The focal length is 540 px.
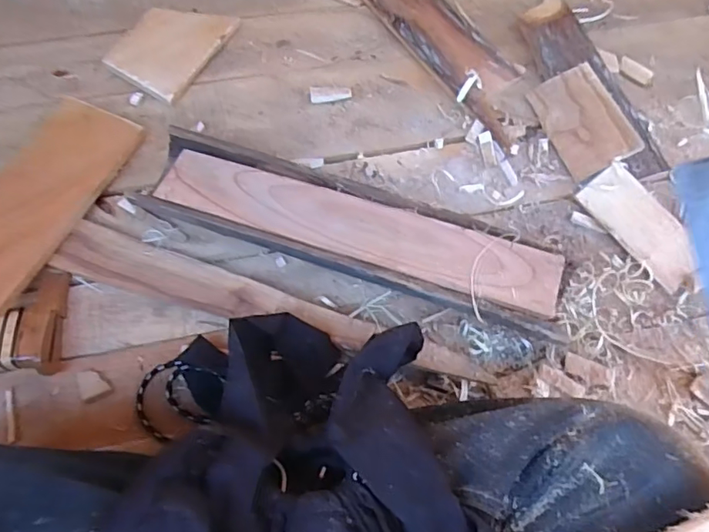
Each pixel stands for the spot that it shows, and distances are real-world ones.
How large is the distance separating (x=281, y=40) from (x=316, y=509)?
54.2 centimetres

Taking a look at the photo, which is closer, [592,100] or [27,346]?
[27,346]

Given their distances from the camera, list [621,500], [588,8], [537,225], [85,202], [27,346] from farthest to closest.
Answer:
[588,8]
[537,225]
[85,202]
[27,346]
[621,500]

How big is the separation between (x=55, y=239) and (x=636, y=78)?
0.681 m

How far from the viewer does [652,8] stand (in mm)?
730

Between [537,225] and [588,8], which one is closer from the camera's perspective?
[537,225]

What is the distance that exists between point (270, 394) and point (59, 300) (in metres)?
0.220

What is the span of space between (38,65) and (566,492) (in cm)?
67.5

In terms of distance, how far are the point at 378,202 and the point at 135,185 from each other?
26.2 centimetres

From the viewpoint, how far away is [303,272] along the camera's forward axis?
0.554 meters

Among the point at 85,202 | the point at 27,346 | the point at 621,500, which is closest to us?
the point at 621,500

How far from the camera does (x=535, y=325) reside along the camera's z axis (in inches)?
19.59

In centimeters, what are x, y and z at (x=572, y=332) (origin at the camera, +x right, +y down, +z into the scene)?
(21.6, 6.6, 54.7)

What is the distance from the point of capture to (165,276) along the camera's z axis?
0.525 meters

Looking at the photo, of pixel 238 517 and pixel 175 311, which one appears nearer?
pixel 238 517

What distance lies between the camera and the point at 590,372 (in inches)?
20.63

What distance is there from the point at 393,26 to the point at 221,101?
231 millimetres

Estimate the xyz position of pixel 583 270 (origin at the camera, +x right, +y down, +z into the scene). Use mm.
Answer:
(238, 5, 571)

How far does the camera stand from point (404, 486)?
1.066 feet

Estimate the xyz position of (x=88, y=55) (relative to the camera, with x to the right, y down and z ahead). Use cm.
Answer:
(-30.9, -24.4, 61.7)

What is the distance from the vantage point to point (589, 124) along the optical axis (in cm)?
60.6

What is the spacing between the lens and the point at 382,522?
0.318 m

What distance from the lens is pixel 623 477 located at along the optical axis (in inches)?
12.57
